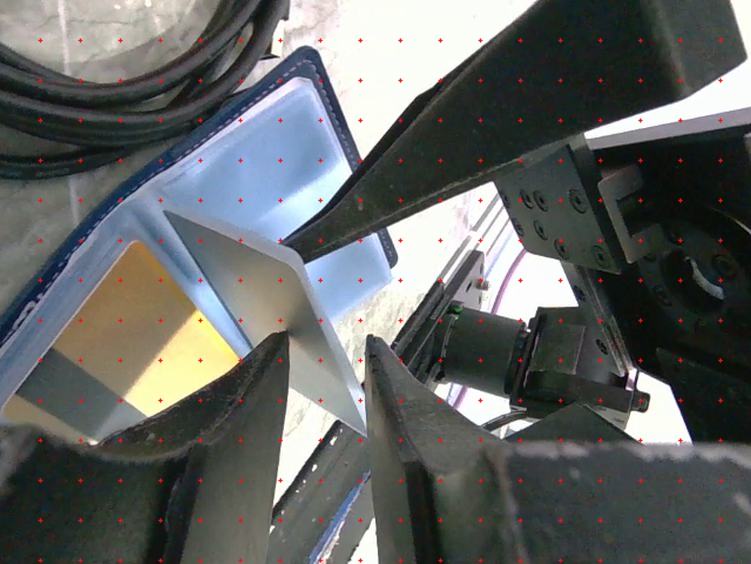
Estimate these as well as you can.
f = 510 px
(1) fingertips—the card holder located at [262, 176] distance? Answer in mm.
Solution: 60 mm.
